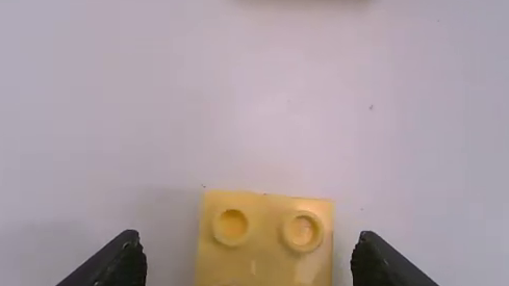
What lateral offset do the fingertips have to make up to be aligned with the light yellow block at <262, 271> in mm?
Right: 4 mm.
